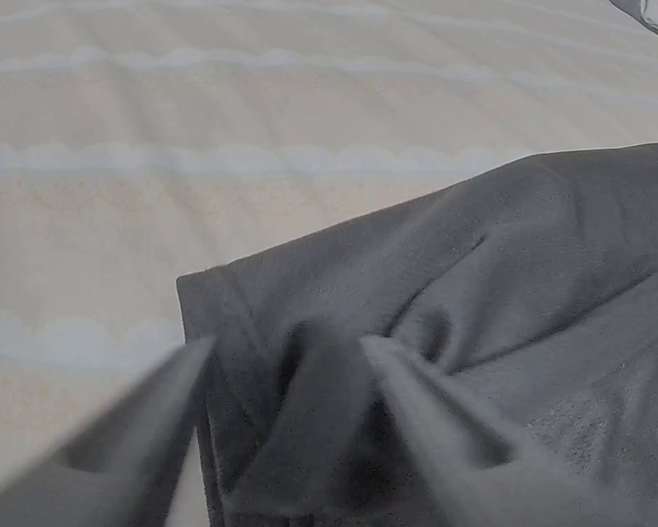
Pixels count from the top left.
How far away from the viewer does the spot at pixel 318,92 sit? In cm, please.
16.9 cm

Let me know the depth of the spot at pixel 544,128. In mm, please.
189 mm

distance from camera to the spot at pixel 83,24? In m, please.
0.170 m

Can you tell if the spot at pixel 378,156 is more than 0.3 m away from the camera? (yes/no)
No

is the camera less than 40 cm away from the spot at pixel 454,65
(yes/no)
Yes

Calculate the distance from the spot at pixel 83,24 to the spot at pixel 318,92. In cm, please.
17.1 cm

